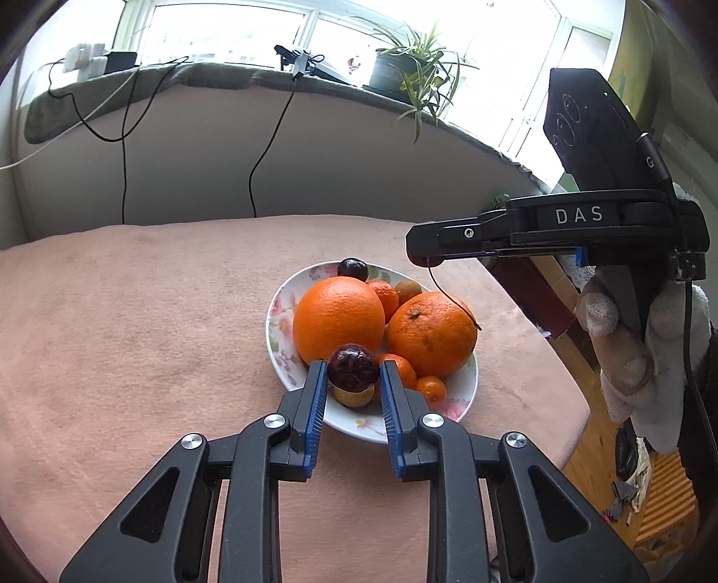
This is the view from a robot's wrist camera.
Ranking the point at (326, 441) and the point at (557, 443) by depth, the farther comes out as the point at (557, 443).
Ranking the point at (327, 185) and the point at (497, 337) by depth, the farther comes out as the point at (327, 185).
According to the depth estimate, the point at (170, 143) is 30.2 centimeters from the camera.
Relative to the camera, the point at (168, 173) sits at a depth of 33.3 centimeters.
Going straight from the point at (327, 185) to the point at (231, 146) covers 19.9 centimeters.
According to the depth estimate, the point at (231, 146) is 35.9 centimeters from the camera.
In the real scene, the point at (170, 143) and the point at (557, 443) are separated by 64.7 centimeters, point to point.
